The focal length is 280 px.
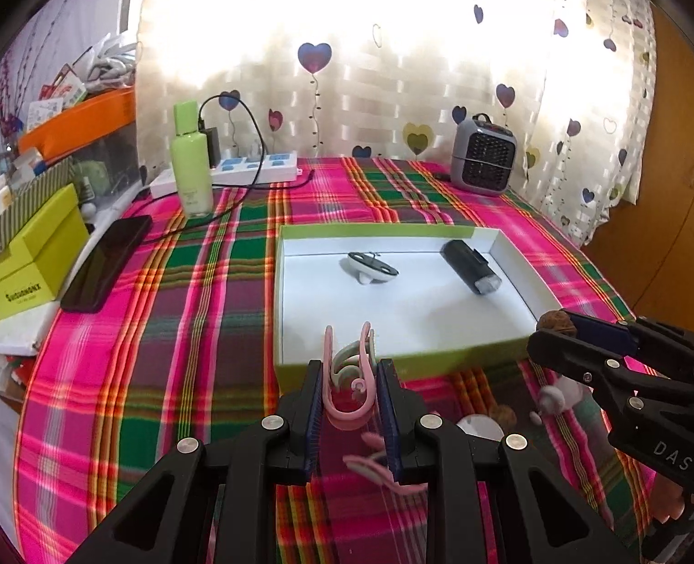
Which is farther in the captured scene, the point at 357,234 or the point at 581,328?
the point at 357,234

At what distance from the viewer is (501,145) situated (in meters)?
0.382

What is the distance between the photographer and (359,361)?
0.118 metres

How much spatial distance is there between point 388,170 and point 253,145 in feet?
0.923

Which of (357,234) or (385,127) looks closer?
(357,234)

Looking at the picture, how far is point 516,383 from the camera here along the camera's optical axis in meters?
0.180

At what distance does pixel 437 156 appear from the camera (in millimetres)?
572

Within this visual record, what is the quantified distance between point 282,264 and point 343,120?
398 mm

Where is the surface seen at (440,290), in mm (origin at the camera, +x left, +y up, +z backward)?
(-87, -8, -251)

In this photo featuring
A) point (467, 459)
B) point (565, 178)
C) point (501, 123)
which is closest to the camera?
point (467, 459)

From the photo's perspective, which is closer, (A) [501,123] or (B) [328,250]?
(B) [328,250]

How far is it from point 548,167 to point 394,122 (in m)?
0.463

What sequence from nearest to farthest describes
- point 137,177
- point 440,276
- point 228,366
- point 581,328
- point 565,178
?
1. point 581,328
2. point 228,366
3. point 440,276
4. point 137,177
5. point 565,178

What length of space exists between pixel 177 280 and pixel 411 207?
1.000 feet

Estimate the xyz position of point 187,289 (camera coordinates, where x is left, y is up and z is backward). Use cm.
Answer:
(14.7, -0.5, -23.1)

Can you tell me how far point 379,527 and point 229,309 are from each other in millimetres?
193

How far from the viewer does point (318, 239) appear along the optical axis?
0.263 metres

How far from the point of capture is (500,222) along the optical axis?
0.379 meters

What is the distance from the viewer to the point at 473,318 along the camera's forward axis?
0.748 feet

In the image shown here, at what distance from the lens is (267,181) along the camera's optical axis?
0.405 m

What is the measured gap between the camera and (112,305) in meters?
0.207

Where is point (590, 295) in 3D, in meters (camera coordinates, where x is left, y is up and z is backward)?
(-0.320, -0.012, -0.269)

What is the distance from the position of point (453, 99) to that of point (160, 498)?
695 mm
